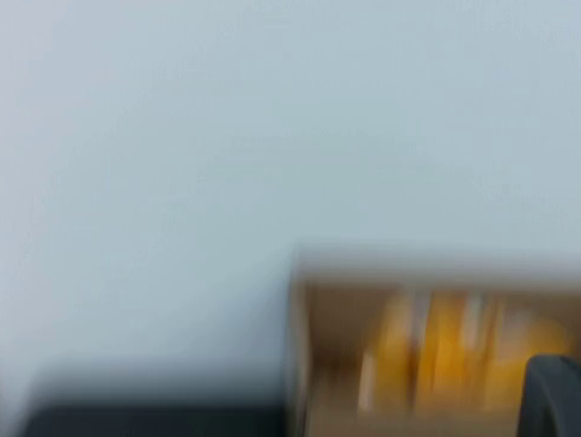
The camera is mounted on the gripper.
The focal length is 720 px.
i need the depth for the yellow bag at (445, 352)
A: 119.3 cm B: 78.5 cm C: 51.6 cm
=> C: 51.6 cm
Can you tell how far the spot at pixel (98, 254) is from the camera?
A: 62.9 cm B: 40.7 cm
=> A: 62.9 cm
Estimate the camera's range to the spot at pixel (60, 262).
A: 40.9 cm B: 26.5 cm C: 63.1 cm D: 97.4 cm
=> C: 63.1 cm
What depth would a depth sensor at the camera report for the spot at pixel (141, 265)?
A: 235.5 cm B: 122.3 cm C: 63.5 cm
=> C: 63.5 cm
